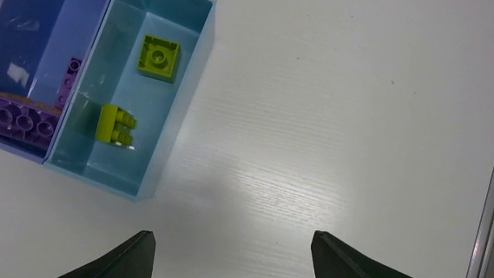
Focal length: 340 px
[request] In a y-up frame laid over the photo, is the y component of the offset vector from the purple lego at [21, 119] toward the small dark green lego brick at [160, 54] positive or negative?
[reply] Positive
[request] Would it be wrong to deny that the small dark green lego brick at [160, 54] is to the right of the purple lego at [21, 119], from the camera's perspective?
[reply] Yes
